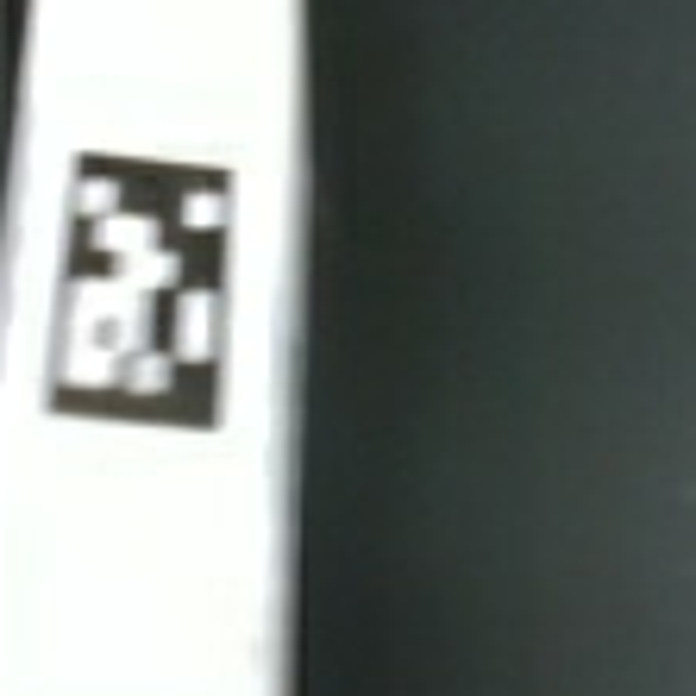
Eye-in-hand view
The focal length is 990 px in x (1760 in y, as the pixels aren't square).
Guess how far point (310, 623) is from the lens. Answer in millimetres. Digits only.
130
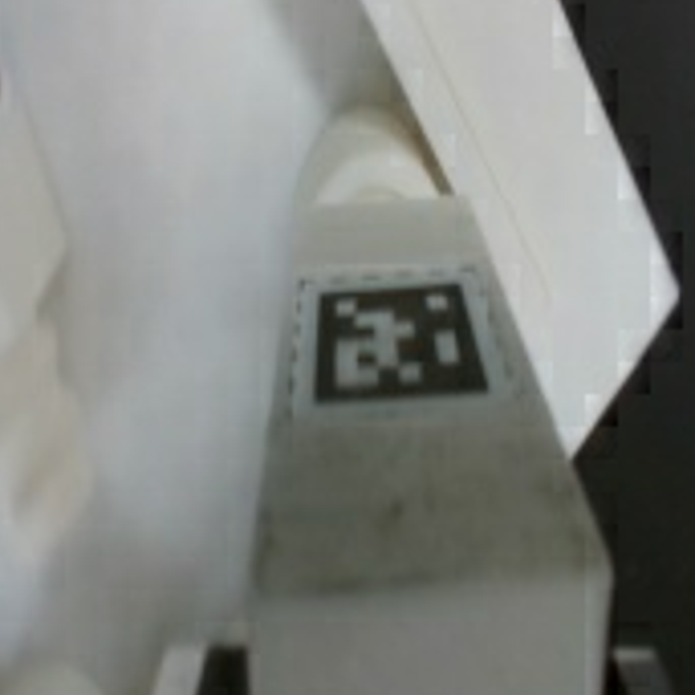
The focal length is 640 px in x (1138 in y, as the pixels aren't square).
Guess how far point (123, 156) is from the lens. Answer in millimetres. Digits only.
143
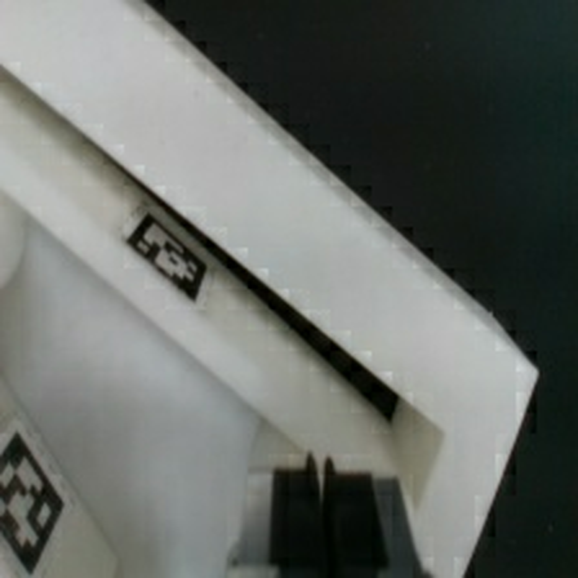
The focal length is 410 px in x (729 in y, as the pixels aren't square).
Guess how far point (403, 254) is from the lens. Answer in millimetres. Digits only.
105
